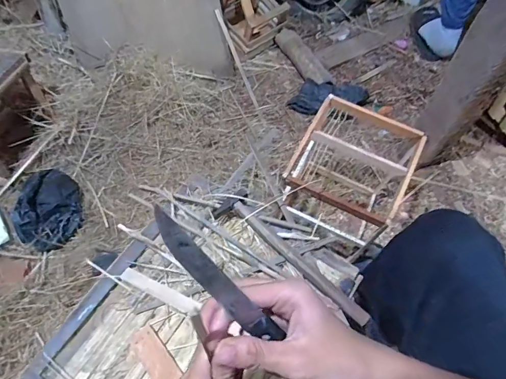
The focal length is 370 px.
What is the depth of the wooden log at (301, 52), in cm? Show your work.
Opposite edges: (281, 29), (324, 82)
Real size ≈ 25.1 cm
Apparent size = √((324 − 281)² + (82 − 29)²) = 68 px
Depth = focal length × real size ÷ apparent size = 370 × 25.1 ÷ 68 = 136.6 cm
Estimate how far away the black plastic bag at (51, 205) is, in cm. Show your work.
Opposite edges: (48, 169), (48, 251)
Real size ≈ 22.4 cm
Apparent size = 251 − 169 = 82 px
Depth = focal length × real size ÷ apparent size = 370 × 22.4 ÷ 82 = 101.1 cm
